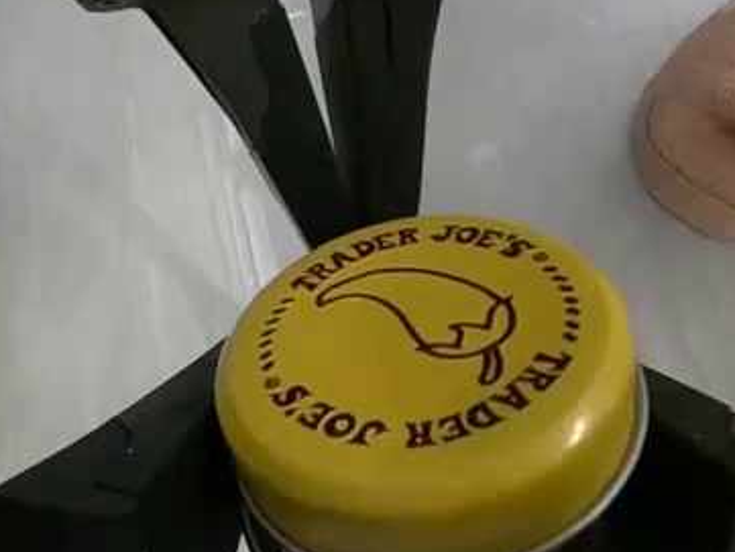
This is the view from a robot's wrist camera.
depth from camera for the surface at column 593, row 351 approx. 2.8 inches
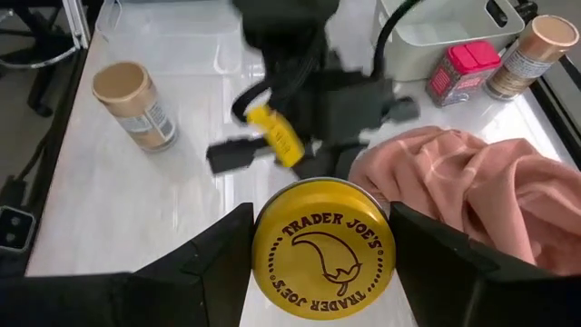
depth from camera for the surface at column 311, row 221 approx. 3.6 inches
